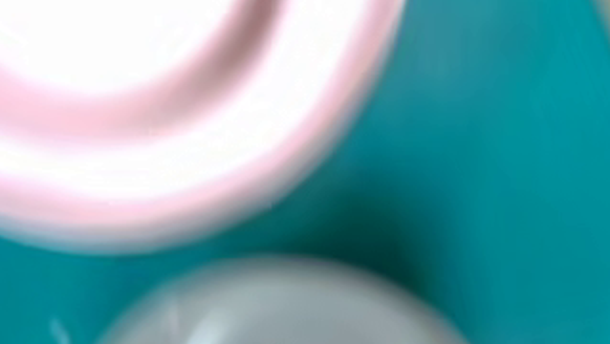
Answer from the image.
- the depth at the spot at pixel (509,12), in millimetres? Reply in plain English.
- In this image, the depth of the spot at pixel (509,12) is roughly 193 mm.
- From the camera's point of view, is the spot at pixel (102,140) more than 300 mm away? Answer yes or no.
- no
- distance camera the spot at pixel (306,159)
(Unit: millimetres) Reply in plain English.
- Relative to the camera, the spot at pixel (306,159) sits at a depth of 204 mm.
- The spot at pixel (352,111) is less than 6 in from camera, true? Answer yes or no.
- no
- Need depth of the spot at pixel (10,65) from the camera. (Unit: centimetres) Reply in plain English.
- The estimated depth of the spot at pixel (10,65) from the camera is 19.9 cm.
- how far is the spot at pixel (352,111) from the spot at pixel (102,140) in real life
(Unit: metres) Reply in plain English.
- From the spot at pixel (102,140) to the spot at pixel (352,111) it is 0.076 m.
